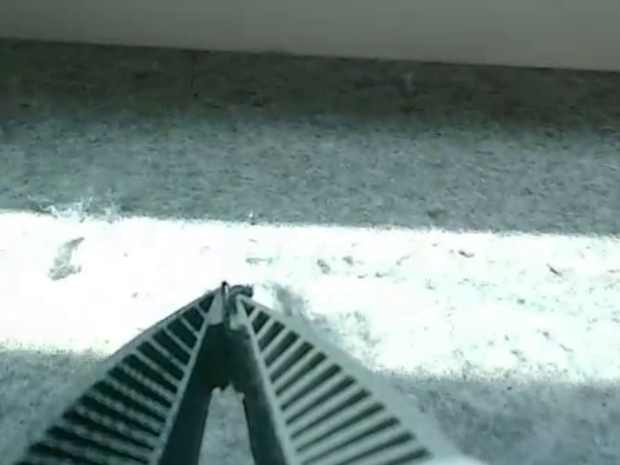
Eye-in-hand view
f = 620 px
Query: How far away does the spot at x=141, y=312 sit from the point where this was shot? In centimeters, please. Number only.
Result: 26.1
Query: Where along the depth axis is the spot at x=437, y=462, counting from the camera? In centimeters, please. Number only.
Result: 8.0
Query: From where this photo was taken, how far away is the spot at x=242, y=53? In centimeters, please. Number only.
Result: 44.8
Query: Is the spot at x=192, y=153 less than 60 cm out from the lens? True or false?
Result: True
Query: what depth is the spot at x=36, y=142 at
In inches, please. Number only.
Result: 13.4
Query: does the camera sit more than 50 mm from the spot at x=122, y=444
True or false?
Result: True
